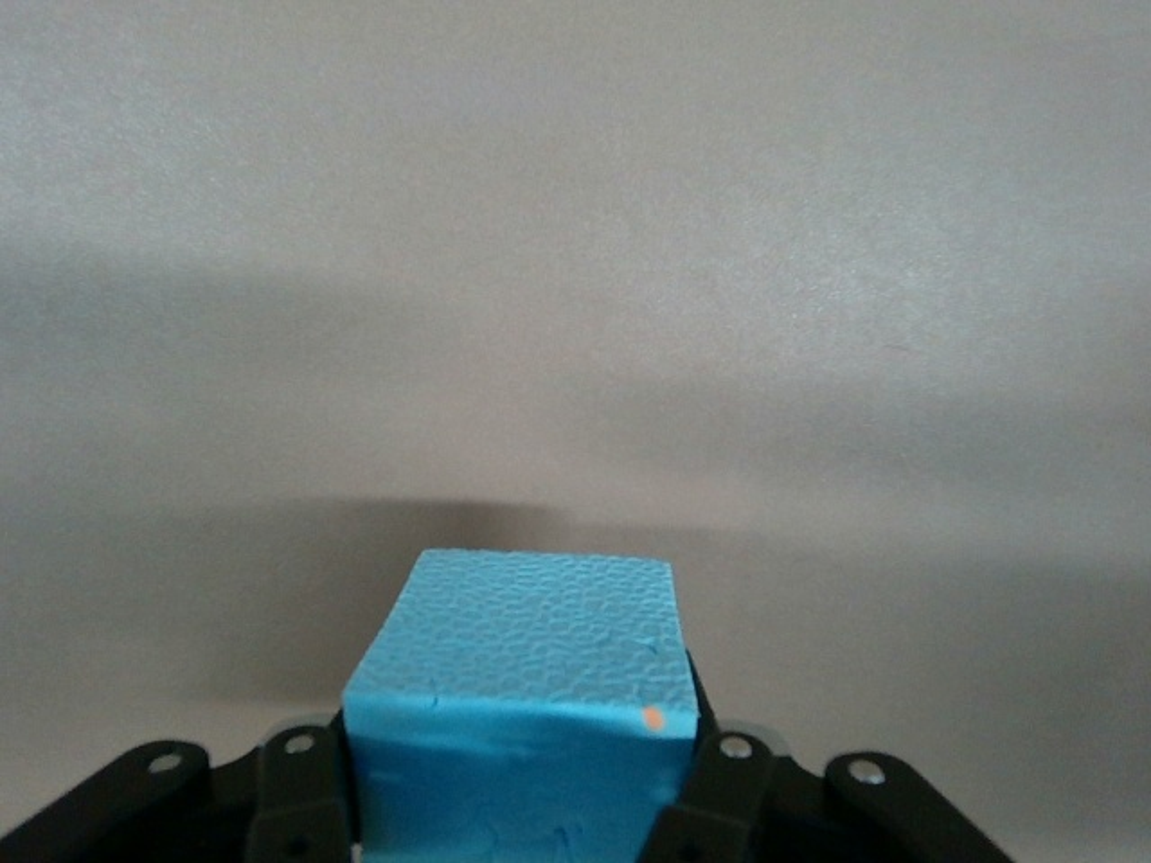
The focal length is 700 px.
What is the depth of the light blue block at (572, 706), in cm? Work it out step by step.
Physical size ≈ 5.6 cm
Edges: (344, 706), (696, 706)
Size in pixels = 696 − 344 = 352 px
Depth = focal length × physical size ÷ size in pixels = 700 × 5.6 ÷ 352 = 11.1 cm
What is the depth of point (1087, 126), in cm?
22.0
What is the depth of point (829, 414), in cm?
23.0
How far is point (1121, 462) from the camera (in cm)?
24.6
